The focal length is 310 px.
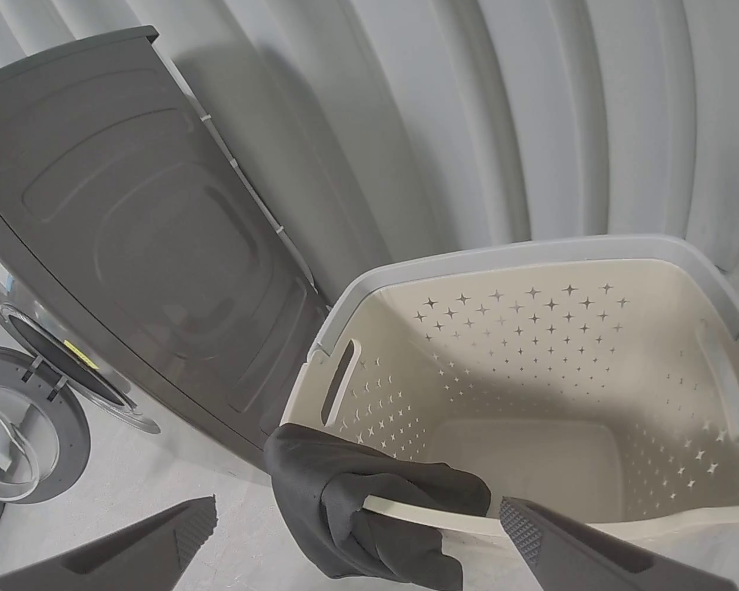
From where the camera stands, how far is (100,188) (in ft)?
0.963

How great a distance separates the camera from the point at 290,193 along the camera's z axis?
673mm

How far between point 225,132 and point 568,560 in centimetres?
74.0

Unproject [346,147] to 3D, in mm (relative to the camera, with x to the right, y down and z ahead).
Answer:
(-41, -283, 564)

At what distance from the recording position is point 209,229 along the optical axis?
443 mm

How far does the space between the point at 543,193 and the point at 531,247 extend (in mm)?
379

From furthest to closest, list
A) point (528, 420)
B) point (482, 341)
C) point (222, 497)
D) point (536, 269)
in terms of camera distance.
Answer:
point (222, 497) → point (528, 420) → point (482, 341) → point (536, 269)

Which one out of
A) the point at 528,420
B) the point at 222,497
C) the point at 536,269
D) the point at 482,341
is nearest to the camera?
the point at 536,269

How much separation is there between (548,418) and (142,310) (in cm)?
62.7

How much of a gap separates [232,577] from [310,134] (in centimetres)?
95.4

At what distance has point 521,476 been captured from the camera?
409 millimetres

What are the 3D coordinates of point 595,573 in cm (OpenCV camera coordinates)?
(5.6, 6.2, 4.4)

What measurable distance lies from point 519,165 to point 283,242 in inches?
19.74

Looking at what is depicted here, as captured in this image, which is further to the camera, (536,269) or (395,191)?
(395,191)

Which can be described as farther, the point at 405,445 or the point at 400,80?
the point at 400,80

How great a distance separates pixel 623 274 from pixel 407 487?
0.294m

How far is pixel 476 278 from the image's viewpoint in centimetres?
33.2

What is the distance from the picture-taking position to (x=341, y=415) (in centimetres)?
33.2

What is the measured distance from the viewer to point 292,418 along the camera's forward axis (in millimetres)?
261

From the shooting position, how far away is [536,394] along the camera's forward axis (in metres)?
0.419

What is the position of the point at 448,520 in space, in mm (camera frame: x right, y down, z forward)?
(54, 144, 163)

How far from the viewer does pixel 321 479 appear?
0.185 m
